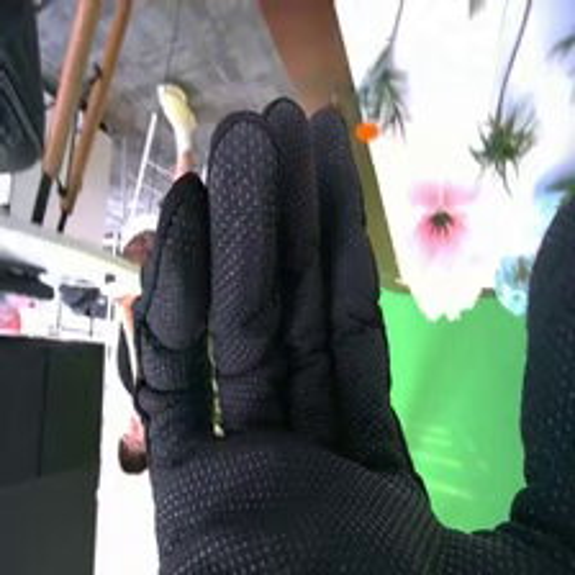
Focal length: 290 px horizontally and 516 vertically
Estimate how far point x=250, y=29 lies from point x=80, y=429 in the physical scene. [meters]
1.170 meters
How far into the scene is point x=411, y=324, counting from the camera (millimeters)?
1270 millimeters
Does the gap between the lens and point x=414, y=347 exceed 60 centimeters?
yes
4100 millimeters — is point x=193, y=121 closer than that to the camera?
yes
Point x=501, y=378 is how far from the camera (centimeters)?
108.3 centimeters
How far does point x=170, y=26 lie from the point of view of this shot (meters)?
1.448 meters
